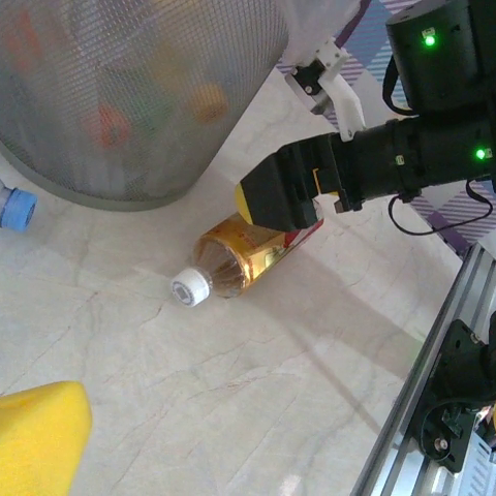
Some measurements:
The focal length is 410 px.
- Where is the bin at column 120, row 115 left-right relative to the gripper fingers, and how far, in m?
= left by 0.121
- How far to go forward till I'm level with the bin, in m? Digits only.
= 0.234
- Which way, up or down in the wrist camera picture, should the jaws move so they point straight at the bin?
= up
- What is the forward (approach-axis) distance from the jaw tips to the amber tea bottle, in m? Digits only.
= 0.252
